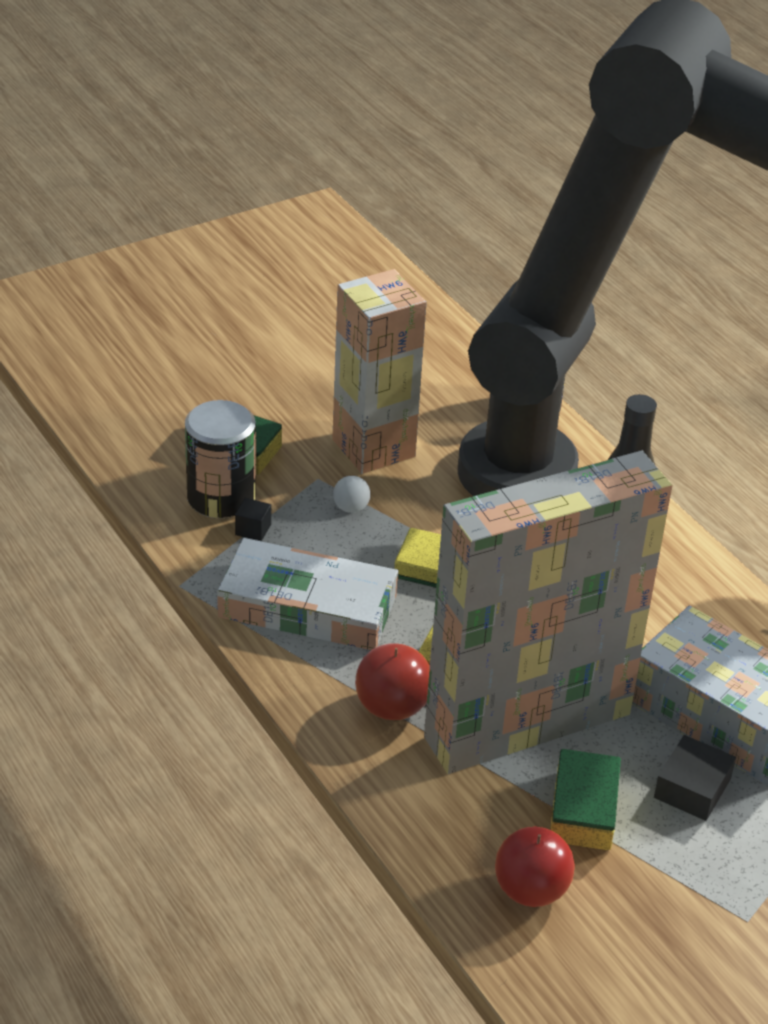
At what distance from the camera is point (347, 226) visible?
2497mm

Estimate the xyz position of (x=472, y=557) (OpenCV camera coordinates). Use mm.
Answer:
(75, 38, 1602)

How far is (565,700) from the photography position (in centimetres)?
178.7

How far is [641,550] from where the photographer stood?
1696 mm

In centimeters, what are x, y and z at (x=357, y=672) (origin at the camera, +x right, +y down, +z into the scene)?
(-2.5, 15.3, 181.2)

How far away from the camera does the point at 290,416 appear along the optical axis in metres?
2.183

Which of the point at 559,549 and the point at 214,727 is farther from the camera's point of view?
the point at 214,727

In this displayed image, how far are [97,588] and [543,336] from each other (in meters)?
1.300

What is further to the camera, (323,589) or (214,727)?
(214,727)

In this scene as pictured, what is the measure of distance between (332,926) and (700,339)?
61.02 inches

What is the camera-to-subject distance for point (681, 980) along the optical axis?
1.616 m

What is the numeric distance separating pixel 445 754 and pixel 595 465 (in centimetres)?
31.2

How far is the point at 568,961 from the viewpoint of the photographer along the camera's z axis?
1.625 m

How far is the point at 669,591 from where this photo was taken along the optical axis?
1.986 meters

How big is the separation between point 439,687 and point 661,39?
2.023 ft

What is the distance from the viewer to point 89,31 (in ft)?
14.686

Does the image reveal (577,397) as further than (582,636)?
Yes
